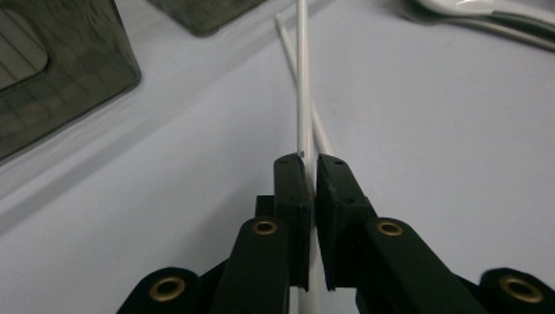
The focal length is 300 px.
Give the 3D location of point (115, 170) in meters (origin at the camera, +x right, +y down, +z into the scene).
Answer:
(-0.076, 0.007, 0.142)

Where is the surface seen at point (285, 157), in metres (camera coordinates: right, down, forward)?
(0.003, 0.000, 0.113)

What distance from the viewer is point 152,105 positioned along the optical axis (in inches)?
6.39

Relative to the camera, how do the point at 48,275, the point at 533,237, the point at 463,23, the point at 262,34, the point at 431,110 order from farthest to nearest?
the point at 463,23
the point at 262,34
the point at 431,110
the point at 533,237
the point at 48,275

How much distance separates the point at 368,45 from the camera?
19.9cm

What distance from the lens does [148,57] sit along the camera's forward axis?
17.9 centimetres

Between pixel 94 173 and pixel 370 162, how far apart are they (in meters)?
0.13

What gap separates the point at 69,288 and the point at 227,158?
82 mm

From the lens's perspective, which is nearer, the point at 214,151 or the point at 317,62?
the point at 214,151

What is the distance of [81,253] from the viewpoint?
12.3 centimetres

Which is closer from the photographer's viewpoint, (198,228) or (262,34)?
(198,228)

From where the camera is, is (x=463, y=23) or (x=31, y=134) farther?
(x=463, y=23)

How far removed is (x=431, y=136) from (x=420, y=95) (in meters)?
0.03

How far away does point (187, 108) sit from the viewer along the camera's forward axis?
0.16 meters

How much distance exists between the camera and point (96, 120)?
0.15 metres

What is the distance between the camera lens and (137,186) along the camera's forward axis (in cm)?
13.9

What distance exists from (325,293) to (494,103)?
0.16 m

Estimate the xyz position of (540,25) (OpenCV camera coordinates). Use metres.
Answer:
(0.177, -0.088, 0.201)

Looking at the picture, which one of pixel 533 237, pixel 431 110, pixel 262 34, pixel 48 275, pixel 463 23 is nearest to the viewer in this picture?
pixel 48 275

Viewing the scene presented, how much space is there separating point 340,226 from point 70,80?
13.6 centimetres

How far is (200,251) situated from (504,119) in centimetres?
18.3

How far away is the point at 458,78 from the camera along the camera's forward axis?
0.620ft

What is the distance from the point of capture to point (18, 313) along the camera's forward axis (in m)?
0.11
